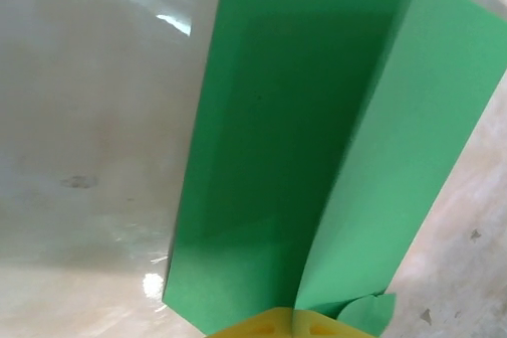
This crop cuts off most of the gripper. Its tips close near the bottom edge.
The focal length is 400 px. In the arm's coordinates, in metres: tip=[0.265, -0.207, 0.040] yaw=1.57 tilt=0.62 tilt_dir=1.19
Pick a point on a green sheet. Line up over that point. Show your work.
Green sheet: at (330, 54)
Going straight down, the gripper lands at: (256, 279)
Error right in the image ≈ 0.024 m
Error up in the image ≈ 0.054 m
Image right, in the arm's axes = (cos(yaw), sin(yaw)) = (cos(1.57), sin(1.57)) = (0.001, 1.000)
Image up, in the arm's axes = (-sin(yaw), cos(yaw)) = (-1.000, 0.001)
Move = error right × image right + error up × image up = 0.024 × (0.001, 1.000) + 0.054 × (-1.000, 0.001) = (-0.054, 0.024) m
Goal = tip + move = (0.265, -0.207) + (-0.054, 0.024) = (0.211, -0.183) m
Length of the move = √((-0.054)² + 0.024²) = 0.059 m
Lined up already (within 0.02 m)? 0.059 ≥ 0.02, so no
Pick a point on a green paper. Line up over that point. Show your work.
Green paper: at (451, 52)
Going straight down, the gripper lands at: (256, 279)
Error right in the image ≈ 0.065 m
Error up in the image ≈ 0.047 m
Image right, in the arm's axes = (cos(yaw), sin(yaw)) = (cos(1.57), sin(1.57)) = (0.001, 1.000)
Image up, in the arm's axes = (-sin(yaw), cos(yaw)) = (-1.000, 0.001)
Move = error right × image right + error up × image up = 0.065 × (0.001, 1.000) + 0.047 × (-1.000, 0.001) = (-0.047, 0.065) m
Goal = tip + move = (0.265, -0.207) + (-0.047, 0.065) = (0.218, -0.142) m
Length of the move = √((-0.047)² + 0.065²) = 0.080 m
Lined up already (within 0.02 m)? 0.080 ≥ 0.02, so no
